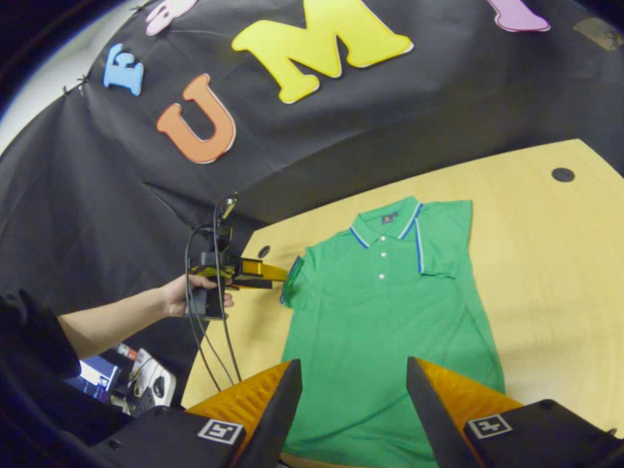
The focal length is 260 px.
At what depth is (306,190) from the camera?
2.541 ft

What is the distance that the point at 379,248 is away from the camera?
1.665 feet

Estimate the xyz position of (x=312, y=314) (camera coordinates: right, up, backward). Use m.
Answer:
(-0.002, -0.177, -0.476)

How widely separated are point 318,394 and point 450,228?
405mm

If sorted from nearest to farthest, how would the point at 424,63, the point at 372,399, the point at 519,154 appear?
the point at 372,399
the point at 424,63
the point at 519,154

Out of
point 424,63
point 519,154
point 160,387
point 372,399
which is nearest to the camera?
point 372,399

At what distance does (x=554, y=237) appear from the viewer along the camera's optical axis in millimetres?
273

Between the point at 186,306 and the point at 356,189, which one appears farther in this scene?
the point at 356,189

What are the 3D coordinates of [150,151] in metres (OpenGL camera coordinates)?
(-0.615, 0.353, -0.775)

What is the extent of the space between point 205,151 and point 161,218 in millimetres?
355

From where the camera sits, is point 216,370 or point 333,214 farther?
point 333,214

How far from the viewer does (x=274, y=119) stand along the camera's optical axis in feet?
2.014

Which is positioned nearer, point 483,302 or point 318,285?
point 483,302

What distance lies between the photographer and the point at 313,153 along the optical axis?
665 mm

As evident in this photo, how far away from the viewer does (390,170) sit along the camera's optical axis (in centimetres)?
63.8

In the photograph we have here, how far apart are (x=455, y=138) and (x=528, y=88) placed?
252mm

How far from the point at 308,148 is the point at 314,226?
250 mm

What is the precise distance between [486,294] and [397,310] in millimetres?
143

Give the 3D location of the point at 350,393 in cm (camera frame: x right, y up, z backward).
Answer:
(4.7, -26.3, -30.7)

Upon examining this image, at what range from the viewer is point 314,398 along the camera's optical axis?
330mm

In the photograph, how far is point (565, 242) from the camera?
252 millimetres

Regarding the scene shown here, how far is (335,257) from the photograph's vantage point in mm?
571

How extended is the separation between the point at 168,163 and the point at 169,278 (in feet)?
1.731
